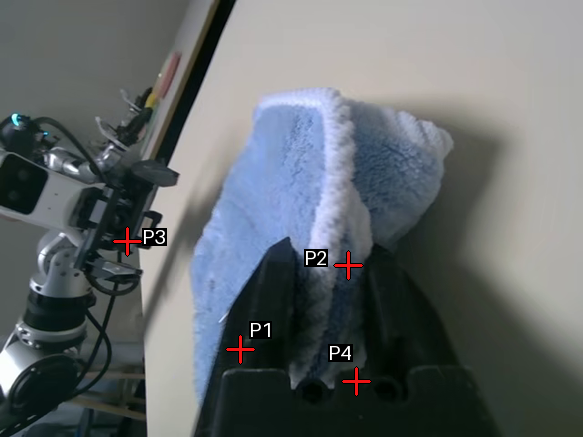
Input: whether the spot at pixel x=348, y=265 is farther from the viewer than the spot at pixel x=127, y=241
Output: No
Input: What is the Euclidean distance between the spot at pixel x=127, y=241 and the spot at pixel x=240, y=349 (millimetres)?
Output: 304
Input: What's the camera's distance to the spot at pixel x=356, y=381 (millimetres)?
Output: 65
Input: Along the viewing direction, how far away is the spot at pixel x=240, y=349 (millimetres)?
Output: 75
